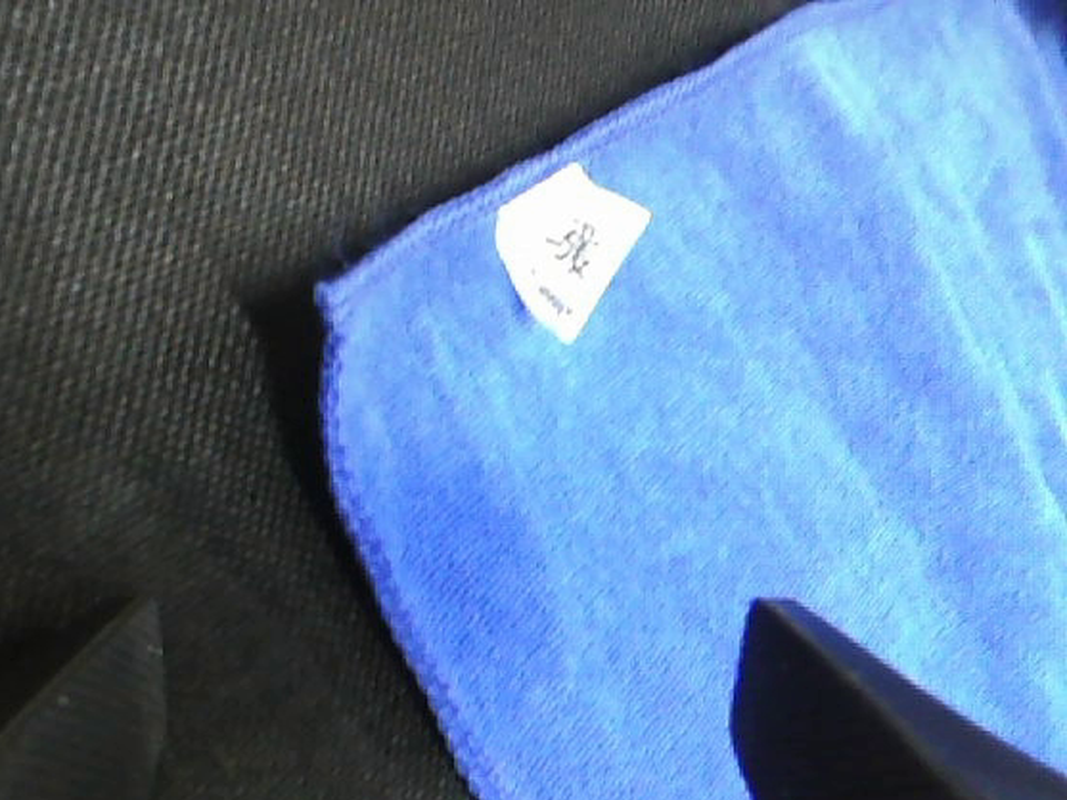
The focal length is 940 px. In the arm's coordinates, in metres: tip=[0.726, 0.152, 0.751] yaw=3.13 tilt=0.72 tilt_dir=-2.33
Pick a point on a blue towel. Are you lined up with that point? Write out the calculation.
Blue towel: pixel (805, 402)
Going straight down, the gripper lands at: (354, 646)
Offset right in the image ≈ 0.114 m
Offset up in the image ≈ 0.048 m
Image right, in the arm's axes = (cos(yaw), sin(yaw)) = (cos(3.13), sin(3.13)) = (-1.000, 0.012)
Image up, in the arm's axes = (-sin(yaw), cos(yaw)) = (-0.012, -1.000)
Move = offset right × image right + offset up × image up = 0.114 × (-1.000, 0.012) + 0.048 × (-0.012, -1.000) = (-0.115, -0.047) m
Target = tip + move = (0.726, 0.152) + (-0.115, -0.047) = (0.611, 0.105) m
Length of the move = √((-0.115)² + (-0.047)²) = 0.124 m
Lined up (within 0.02 m)? 0.124 ≥ 0.02, so no
